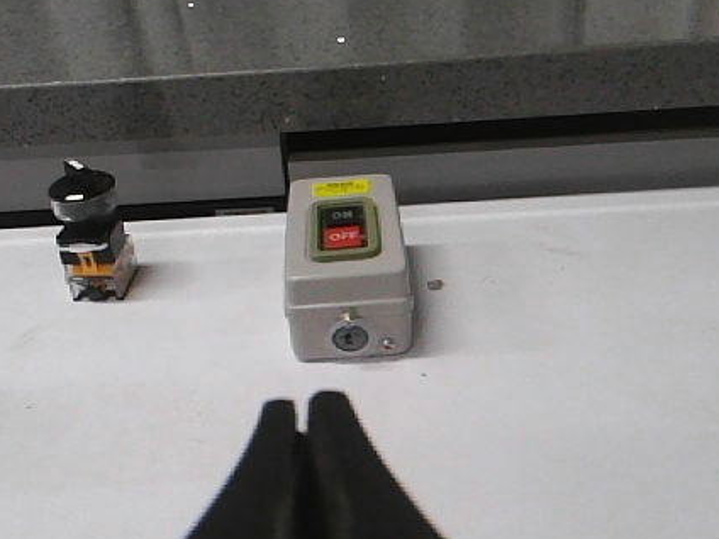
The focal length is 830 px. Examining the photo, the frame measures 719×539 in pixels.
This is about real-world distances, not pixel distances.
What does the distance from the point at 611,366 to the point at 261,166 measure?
0.790 ft

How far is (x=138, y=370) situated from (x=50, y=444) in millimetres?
56

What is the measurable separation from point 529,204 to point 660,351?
14.8 centimetres

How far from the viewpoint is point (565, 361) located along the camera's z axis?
38.9 cm

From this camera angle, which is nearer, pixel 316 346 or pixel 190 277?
pixel 316 346

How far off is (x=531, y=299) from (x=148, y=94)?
245mm

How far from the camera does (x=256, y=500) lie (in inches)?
3.32

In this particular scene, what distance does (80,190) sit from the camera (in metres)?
0.419

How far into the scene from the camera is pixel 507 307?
42.6 centimetres

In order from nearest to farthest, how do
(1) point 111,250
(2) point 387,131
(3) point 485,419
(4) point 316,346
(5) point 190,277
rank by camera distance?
(3) point 485,419, (4) point 316,346, (1) point 111,250, (5) point 190,277, (2) point 387,131

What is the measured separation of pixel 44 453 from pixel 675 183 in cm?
39.0

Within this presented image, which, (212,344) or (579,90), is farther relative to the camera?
(579,90)

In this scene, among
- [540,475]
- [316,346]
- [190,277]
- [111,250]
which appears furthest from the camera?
[190,277]

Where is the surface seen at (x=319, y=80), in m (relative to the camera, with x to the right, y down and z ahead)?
(-0.023, -0.109, 0.476)

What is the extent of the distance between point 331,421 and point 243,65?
411 mm

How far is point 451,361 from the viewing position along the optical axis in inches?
15.46

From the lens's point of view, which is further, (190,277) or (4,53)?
(4,53)

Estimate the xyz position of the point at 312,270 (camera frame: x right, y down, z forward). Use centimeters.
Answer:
(-2.1, 0.0, 37.6)

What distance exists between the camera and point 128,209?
0.529 m

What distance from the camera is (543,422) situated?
0.357 meters

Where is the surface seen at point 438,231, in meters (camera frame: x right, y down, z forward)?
(0.046, -0.023, 0.493)

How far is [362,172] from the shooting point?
520mm

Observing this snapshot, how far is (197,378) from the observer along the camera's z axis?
1.283 ft
